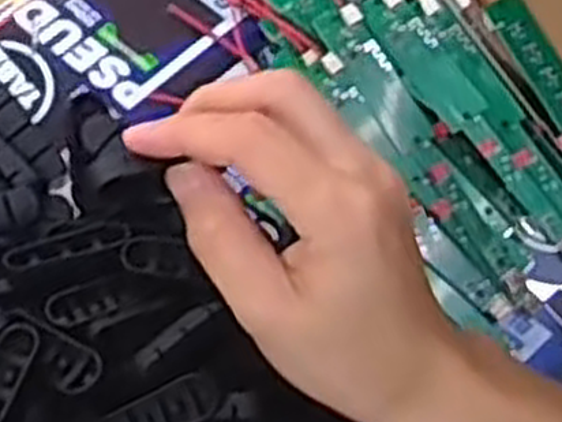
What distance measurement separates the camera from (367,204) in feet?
1.147

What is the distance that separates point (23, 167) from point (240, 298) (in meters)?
0.130

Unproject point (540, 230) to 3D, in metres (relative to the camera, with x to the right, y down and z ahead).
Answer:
(0.113, 0.008, 0.466)

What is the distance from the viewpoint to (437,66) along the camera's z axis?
468 millimetres

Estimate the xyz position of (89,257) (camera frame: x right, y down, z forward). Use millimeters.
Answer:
(-75, 18, 428)

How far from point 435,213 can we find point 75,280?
15.2 centimetres

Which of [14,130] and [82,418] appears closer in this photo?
[82,418]

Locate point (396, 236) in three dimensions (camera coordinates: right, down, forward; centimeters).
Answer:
(3.9, 0.9, 36.2)

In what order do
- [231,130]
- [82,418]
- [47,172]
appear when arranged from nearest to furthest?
[231,130]
[82,418]
[47,172]

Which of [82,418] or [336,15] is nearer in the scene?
[82,418]

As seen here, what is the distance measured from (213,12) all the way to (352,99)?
0.074 meters

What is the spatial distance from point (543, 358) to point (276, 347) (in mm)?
146

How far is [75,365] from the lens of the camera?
0.395 meters

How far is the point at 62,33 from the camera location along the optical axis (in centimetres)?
47.3

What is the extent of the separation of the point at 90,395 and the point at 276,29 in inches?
6.95

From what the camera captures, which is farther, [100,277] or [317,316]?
[100,277]

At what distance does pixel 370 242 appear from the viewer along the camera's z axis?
350 mm

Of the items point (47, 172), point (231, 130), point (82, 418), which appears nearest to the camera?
point (231, 130)

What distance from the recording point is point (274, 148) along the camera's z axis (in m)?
0.351

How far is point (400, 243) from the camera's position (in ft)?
1.195

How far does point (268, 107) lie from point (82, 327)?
0.110 metres

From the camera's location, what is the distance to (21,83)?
468 millimetres

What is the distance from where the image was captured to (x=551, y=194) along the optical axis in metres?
0.465
